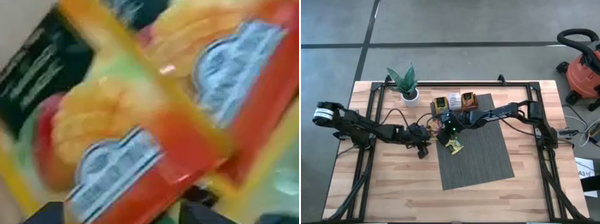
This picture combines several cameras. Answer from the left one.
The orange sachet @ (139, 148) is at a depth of 124 mm.
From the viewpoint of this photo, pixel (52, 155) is 132 mm away.
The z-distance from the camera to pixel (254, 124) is 120 mm.
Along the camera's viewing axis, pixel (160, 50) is 135 mm out.
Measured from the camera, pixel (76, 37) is 141 mm away.
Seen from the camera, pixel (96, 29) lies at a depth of 141 mm.
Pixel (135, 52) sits 135 mm from the camera.
